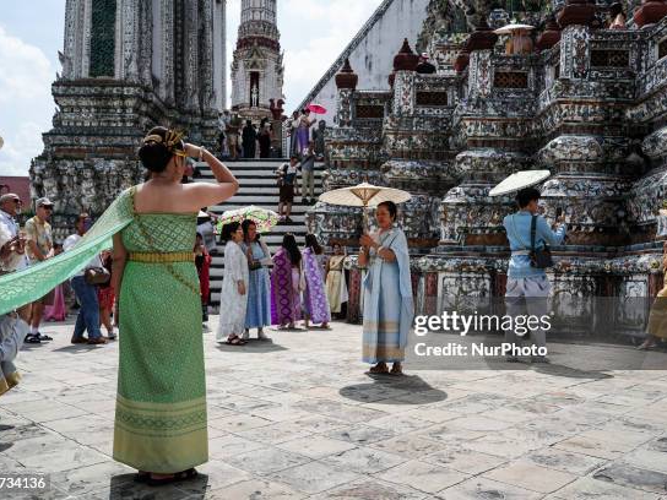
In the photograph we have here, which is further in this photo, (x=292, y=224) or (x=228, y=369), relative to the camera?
(x=292, y=224)

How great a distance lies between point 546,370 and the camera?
6.18 metres

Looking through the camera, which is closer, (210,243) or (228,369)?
(228,369)

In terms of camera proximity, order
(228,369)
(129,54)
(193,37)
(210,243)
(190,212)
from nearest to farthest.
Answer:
1. (190,212)
2. (228,369)
3. (210,243)
4. (129,54)
5. (193,37)

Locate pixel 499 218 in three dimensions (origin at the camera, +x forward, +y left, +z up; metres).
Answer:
(10.04, -2.56, 0.48)

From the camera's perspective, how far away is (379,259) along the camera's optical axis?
6.11 meters

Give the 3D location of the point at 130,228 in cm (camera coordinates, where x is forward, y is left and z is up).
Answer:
(333, 104, 11)

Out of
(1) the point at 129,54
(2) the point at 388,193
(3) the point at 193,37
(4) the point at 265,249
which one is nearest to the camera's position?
(2) the point at 388,193

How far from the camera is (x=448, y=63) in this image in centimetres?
1727

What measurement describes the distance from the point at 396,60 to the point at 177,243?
9.40 meters

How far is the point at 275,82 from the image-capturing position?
43774 millimetres

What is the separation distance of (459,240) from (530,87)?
284 cm

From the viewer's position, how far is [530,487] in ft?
10.2

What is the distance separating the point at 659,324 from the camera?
23.5ft

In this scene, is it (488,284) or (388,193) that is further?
(488,284)

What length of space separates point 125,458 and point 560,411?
9.72 ft

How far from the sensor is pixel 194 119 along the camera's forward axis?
1910 centimetres

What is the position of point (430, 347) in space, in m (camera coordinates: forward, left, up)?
(7.69, -1.15, -1.15)

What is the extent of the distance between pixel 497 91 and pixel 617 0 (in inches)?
253

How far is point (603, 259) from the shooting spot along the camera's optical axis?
8741mm

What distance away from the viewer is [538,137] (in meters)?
10.3

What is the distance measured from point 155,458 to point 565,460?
84.6 inches

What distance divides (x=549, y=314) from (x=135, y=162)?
9.88 meters
